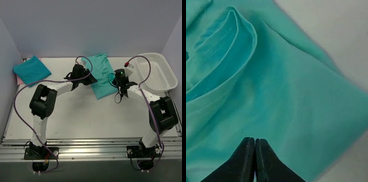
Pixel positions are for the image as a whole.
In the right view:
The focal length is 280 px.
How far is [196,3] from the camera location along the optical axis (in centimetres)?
27.5

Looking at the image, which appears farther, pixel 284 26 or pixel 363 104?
pixel 284 26

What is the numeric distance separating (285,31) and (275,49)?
0.064 ft

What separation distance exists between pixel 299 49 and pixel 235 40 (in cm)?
5.5

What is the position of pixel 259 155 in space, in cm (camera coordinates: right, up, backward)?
(-0.7, -2.7, -11.3)

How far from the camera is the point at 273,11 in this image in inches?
10.45

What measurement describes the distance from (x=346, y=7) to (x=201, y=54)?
137mm

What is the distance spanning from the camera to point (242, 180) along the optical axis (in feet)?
0.295

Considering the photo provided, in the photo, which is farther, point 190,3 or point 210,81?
point 190,3

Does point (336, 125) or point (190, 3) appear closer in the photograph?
point (336, 125)

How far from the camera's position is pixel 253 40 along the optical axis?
244mm

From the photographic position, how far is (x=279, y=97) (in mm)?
248

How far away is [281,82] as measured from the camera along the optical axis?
0.815ft

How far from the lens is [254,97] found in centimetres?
25.2

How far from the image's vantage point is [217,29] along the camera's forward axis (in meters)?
0.252

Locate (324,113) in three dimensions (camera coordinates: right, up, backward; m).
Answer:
(0.040, -0.019, -0.237)

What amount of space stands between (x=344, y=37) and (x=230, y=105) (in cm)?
11.8
